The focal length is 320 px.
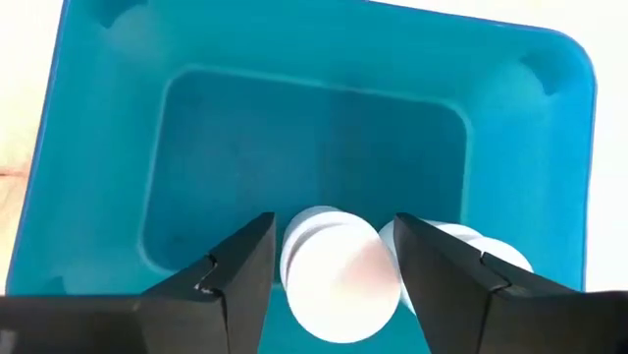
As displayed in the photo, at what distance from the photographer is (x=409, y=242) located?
0.307ft

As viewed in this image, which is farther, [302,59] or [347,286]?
[302,59]

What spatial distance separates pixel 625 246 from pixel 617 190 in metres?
0.032

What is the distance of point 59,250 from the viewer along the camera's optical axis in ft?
0.353

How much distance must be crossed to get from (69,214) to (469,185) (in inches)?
7.20

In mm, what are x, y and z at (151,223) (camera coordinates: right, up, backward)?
(-82, -24, -163)

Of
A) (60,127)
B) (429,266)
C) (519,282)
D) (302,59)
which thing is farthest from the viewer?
(302,59)

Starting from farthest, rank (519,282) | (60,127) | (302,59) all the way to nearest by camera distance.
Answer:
(302,59) > (60,127) > (519,282)

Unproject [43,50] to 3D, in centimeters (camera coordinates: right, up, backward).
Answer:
(-14.1, 6.6, -16.7)

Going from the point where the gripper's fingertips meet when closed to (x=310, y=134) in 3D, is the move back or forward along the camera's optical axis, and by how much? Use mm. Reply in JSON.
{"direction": "forward", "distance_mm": 63}

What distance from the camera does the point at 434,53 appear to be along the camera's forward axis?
134 mm

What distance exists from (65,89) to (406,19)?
0.119 meters

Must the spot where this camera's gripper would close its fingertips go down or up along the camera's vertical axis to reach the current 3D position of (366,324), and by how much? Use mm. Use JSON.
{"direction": "down", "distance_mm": 26}

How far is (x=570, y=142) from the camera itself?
0.384 ft

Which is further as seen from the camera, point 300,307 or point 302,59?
point 302,59

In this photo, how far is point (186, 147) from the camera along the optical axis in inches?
6.58

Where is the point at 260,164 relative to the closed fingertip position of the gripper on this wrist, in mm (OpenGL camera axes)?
(-37, 25, -60)

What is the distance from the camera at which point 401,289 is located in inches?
4.23

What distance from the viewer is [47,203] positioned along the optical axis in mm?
101

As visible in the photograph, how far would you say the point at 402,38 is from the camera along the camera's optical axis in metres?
0.126

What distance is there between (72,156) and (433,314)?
0.123 m

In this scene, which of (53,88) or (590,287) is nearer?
(53,88)

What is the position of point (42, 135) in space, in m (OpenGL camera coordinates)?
(-0.085, 0.013, -0.100)

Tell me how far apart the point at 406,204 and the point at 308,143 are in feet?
0.205

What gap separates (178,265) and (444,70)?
6.35 inches

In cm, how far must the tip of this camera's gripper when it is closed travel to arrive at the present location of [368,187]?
6.8

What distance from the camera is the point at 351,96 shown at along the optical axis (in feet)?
0.576
